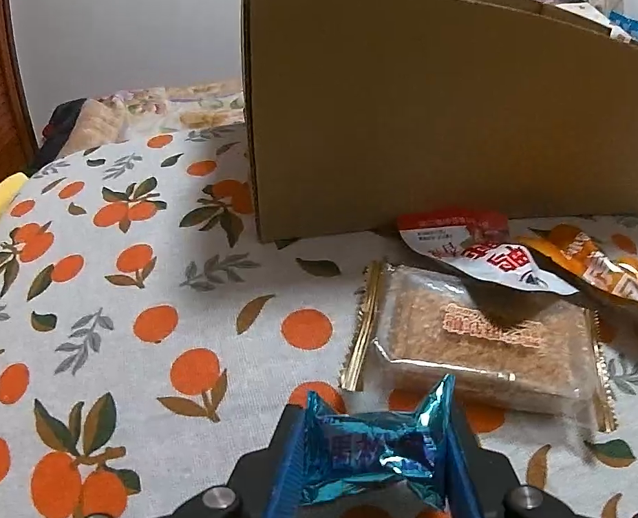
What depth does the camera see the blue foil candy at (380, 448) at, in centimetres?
10 cm

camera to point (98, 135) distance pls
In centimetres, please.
79 cm

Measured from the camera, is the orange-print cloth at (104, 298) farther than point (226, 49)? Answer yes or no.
no

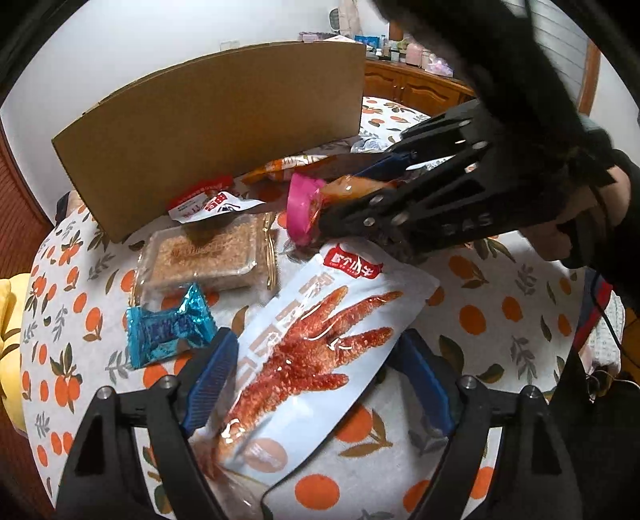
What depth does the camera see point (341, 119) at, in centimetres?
24 cm

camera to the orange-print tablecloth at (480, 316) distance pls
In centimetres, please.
13 cm

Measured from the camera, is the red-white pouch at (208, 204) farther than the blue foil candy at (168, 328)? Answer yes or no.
yes

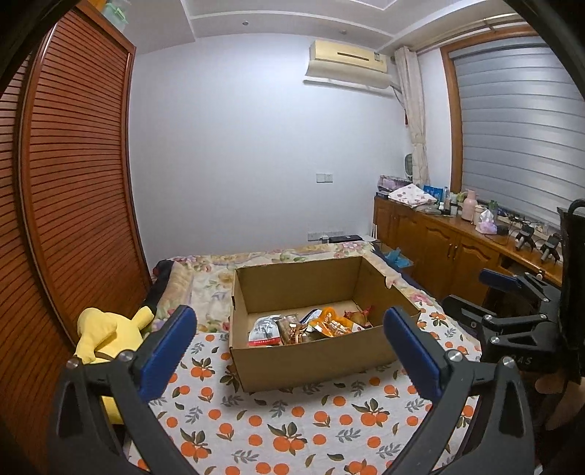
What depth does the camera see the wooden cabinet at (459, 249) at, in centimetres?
122 cm

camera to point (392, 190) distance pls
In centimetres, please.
201 cm

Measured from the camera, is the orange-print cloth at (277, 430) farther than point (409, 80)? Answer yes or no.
no

